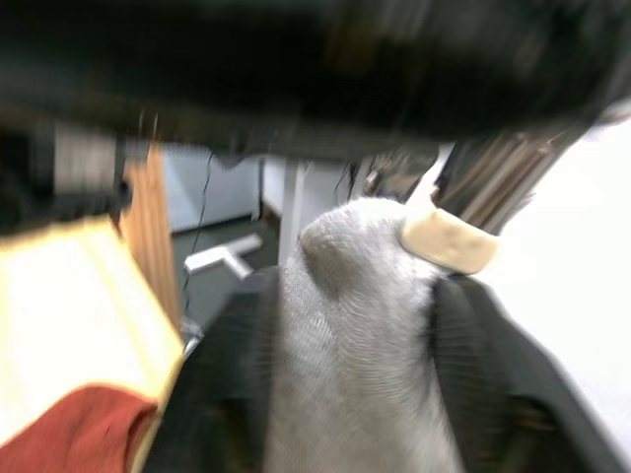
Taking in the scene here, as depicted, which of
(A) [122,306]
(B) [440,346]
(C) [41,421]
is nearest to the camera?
(B) [440,346]

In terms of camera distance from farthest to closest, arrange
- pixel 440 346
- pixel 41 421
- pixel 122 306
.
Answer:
1. pixel 122 306
2. pixel 41 421
3. pixel 440 346

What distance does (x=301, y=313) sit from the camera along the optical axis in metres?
0.090

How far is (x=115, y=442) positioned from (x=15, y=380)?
10.5cm

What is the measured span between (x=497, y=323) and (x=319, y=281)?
0.038 metres

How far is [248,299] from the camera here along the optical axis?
8.0cm

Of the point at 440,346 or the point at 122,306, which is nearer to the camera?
the point at 440,346

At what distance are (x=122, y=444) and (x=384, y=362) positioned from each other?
221 mm

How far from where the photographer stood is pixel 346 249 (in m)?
0.087

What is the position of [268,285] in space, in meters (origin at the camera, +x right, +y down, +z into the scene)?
(-0.010, 0.011, 0.085)

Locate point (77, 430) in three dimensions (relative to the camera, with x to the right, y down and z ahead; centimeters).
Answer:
(-15.0, 12.2, 23.8)

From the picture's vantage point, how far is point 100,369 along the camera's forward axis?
284mm

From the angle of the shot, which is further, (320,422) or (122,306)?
(122,306)

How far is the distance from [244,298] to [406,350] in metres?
0.037

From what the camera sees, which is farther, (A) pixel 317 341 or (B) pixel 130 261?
(B) pixel 130 261

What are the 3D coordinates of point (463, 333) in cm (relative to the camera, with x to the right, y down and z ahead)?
(2.8, 1.9, 7.3)

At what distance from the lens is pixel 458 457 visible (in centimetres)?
7.3

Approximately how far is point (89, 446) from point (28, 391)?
7.7 centimetres

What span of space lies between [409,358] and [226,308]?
0.134 ft

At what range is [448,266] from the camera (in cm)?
8.4

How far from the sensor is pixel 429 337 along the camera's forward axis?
0.085 metres

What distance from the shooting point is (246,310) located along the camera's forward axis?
7.6cm

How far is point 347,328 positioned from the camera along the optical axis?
3.42 inches
